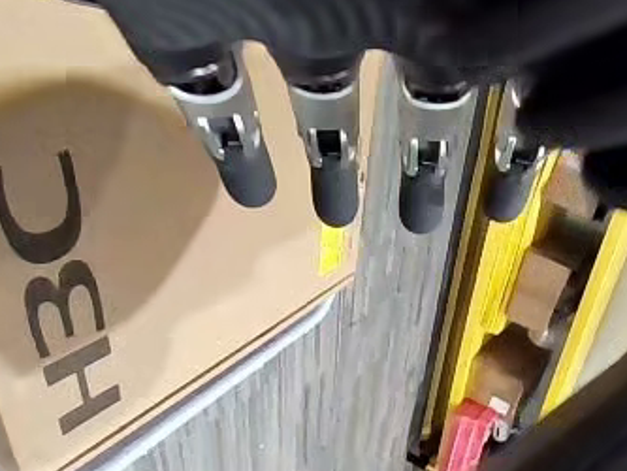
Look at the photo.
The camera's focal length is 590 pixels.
Query: Along the viewing direction, how far away is pixel [61, 306]? Report lengths in inches. Format: JSON
Result: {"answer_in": 10.9}
Query: Along the viewing direction, how far away is pixel [405, 29]? Report lengths in inches. Format: JSON
Result: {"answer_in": 3.1}
Query: Along the viewing direction, how far away is pixel [183, 91]? Report lengths in inches. Format: JSON
Result: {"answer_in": 5.6}
Query: Along the viewing direction, how far away is pixel [358, 14]? Report lengths in inches. Format: JSON
Result: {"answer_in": 3.3}
Query: Along the viewing direction, how far away is pixel [240, 91]? Report lengths in inches. Format: JSON
Result: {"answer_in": 5.9}
Query: Along the viewing direction, how far away is pixel [437, 46]? Report lengths in inches. Format: JSON
Result: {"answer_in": 3.0}
Query: Tell me the distance from the viewpoint to pixel [411, 191]. Report lengths in inches. Format: JSON
Result: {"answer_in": 6.9}
